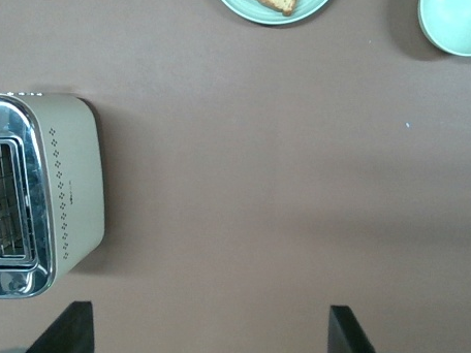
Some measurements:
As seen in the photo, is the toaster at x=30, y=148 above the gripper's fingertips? Yes.
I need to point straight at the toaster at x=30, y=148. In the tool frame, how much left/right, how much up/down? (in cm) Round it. 23 centimetres to the left / 7 centimetres up.
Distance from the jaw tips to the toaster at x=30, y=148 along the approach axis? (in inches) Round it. 12 inches.
